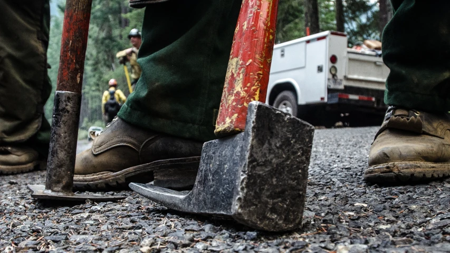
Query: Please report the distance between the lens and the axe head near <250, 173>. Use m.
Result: 0.852
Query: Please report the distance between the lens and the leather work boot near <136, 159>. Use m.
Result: 1.247
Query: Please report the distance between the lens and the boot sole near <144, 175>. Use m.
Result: 1.246
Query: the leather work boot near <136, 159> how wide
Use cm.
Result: 11.3
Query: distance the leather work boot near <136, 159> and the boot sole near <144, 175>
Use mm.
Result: 36
